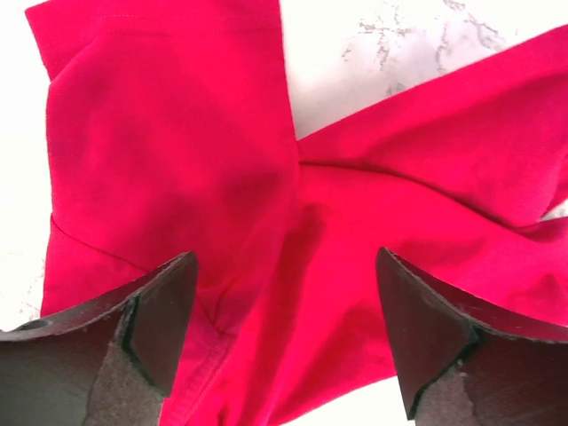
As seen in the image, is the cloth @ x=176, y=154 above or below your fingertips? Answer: above
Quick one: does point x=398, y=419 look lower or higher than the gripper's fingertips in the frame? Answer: lower
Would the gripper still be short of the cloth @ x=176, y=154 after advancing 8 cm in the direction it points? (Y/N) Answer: N
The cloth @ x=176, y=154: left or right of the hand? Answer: left
